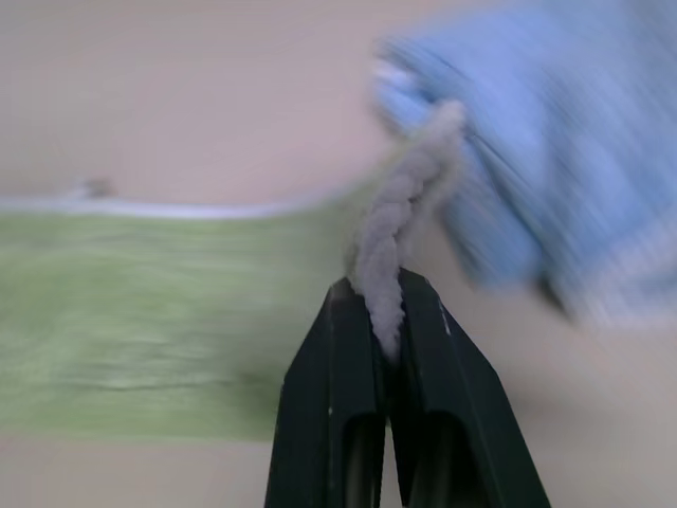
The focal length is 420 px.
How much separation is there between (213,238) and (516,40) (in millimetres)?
156

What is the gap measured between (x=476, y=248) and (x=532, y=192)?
2.9 centimetres

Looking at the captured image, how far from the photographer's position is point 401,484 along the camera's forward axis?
0.069m

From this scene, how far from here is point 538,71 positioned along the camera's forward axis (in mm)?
158

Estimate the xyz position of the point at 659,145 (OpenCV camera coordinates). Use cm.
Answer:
(9.8, -3.2, 12.4)

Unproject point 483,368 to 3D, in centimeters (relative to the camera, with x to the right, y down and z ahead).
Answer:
(2.3, 1.8, 6.5)

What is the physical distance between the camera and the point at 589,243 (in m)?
0.131

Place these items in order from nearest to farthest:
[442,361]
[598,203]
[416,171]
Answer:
[442,361], [416,171], [598,203]

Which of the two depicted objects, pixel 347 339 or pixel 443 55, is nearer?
pixel 347 339

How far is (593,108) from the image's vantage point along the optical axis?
0.136 meters

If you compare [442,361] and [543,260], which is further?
[543,260]

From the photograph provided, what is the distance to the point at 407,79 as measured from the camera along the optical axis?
0.655 feet

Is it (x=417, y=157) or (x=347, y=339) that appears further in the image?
(x=417, y=157)

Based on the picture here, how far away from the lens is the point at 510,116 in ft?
0.512

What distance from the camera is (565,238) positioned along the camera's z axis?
0.136m

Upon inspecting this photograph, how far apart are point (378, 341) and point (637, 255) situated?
10.9 cm

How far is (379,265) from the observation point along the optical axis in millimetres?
77

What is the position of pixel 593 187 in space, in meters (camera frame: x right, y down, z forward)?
(0.081, -0.020, 0.128)

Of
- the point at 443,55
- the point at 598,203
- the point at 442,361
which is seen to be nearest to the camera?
the point at 442,361

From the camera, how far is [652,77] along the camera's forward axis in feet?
0.443

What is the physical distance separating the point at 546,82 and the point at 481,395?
0.452 feet

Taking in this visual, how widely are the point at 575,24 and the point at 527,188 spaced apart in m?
0.075

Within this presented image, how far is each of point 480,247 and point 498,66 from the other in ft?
0.242
